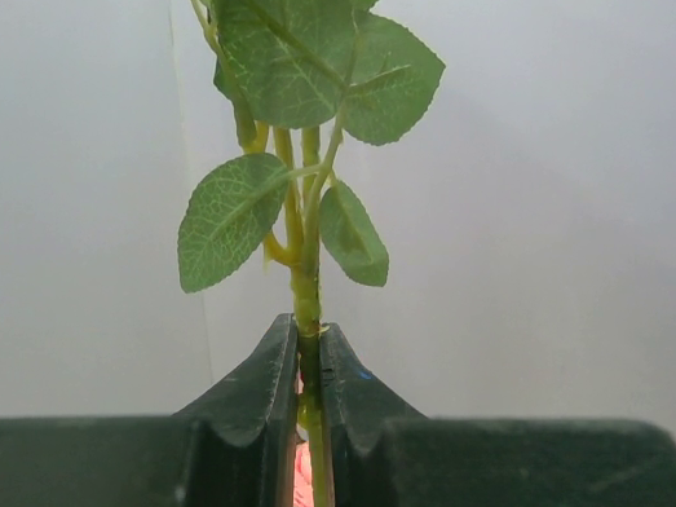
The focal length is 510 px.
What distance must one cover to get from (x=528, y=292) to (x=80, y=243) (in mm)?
508

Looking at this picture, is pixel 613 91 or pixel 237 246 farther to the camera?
pixel 613 91

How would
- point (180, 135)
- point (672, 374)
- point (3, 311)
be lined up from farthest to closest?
point (180, 135)
point (672, 374)
point (3, 311)

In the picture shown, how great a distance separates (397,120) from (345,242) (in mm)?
34

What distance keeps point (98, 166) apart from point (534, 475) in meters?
0.609

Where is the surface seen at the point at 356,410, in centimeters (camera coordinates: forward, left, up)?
(8.0, -0.3, -2.5)

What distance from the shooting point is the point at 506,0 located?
0.549m

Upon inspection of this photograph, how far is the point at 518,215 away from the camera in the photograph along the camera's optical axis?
0.588 meters

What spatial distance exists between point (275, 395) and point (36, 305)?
48.5 centimetres

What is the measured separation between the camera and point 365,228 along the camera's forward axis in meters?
0.117

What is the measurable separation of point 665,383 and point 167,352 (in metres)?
0.604

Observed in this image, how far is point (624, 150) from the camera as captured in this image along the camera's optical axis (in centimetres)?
54.2

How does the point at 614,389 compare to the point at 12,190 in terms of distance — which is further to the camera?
the point at 614,389

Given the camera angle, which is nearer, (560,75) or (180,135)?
(560,75)

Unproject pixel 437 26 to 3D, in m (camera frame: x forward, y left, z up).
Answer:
(0.573, -0.110, 0.251)

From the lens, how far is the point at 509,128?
1.878 ft

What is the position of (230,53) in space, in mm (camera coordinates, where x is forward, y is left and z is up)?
(94, 20, 37)

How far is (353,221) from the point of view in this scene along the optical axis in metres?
0.115

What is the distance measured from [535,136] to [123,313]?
1.682 ft

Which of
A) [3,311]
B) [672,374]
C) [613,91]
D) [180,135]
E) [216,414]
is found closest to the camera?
[216,414]

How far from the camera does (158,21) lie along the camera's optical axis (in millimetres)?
654

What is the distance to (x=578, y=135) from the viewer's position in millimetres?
553

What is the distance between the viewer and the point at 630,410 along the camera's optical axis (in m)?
0.599
